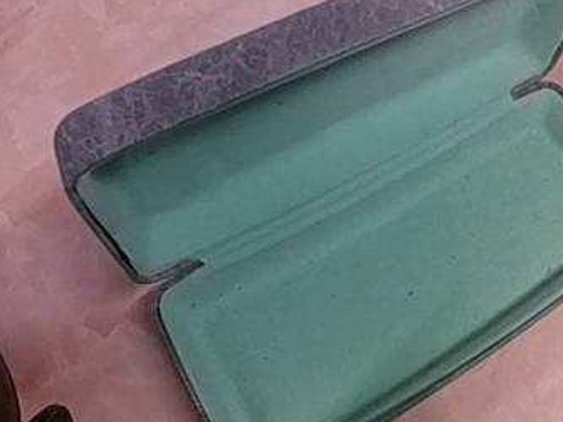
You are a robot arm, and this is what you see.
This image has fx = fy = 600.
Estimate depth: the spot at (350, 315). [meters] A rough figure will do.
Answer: Approx. 0.18 meters
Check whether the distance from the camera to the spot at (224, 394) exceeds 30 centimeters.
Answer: No
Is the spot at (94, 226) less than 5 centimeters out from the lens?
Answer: No
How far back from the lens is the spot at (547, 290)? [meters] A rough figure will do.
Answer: Approx. 0.18 meters
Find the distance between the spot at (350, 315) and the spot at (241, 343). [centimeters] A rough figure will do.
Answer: Approx. 3 centimeters
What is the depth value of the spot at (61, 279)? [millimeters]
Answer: Approx. 195 millimeters
